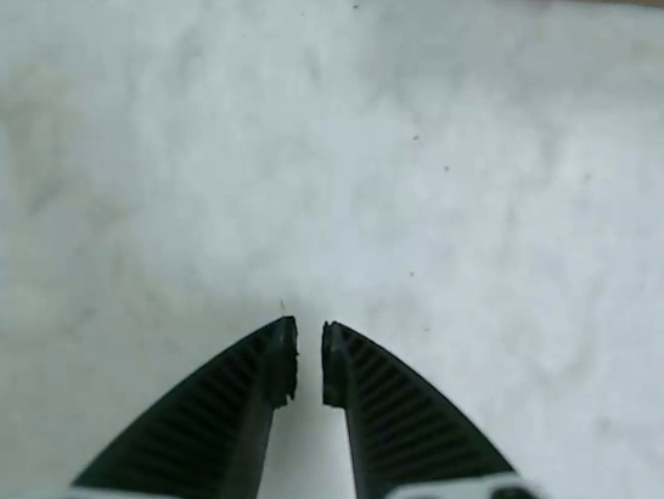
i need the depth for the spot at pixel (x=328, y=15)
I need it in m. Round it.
Approximately 0.17 metres.
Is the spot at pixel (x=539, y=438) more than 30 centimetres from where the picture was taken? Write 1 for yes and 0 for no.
0
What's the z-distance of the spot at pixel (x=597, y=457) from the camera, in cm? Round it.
16 centimetres from the camera.
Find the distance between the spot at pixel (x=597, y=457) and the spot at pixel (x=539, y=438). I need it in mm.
My estimate is 17 millimetres.
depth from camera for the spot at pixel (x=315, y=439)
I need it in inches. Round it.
About 6 inches from the camera.
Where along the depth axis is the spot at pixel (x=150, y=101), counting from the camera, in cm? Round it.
Approximately 16 centimetres.
